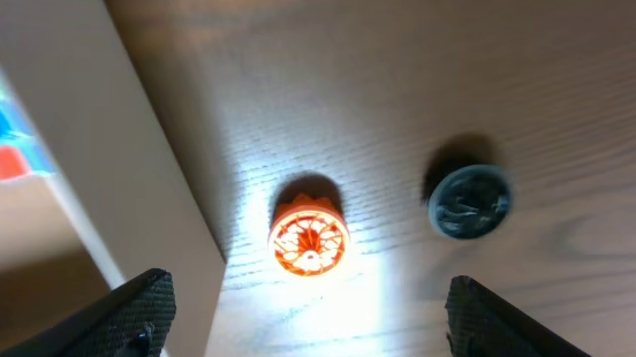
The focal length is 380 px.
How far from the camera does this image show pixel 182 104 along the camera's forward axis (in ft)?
0.709

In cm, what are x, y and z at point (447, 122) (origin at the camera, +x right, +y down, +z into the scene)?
(8.0, -3.5, 23.2)

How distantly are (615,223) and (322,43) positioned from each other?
0.802 feet

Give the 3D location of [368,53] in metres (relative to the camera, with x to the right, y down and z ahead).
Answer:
(0.029, -0.072, 0.212)

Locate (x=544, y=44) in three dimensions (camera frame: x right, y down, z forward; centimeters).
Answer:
(13.2, -7.8, 21.7)

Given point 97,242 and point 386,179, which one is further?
point 386,179

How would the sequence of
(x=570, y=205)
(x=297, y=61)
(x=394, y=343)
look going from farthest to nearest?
1. (x=394, y=343)
2. (x=570, y=205)
3. (x=297, y=61)

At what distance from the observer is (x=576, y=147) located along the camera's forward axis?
245mm

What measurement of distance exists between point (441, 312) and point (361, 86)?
18.7cm

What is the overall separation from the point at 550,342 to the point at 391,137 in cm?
17.8

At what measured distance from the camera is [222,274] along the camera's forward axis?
10.07 inches

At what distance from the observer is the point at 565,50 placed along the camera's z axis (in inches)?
8.62

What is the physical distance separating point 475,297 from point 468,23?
176 millimetres

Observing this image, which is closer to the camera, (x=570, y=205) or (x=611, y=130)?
(x=611, y=130)

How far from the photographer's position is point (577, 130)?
9.45 inches

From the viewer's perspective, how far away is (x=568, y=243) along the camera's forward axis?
0.903 feet

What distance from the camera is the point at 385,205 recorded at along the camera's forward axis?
25.2 cm

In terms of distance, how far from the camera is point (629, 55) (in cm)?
22.3

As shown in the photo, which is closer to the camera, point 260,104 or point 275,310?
point 260,104

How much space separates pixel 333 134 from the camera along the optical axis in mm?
230

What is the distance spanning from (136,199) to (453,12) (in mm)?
193

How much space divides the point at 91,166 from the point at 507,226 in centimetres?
25.6

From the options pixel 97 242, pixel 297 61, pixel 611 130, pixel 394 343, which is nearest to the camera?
pixel 97 242
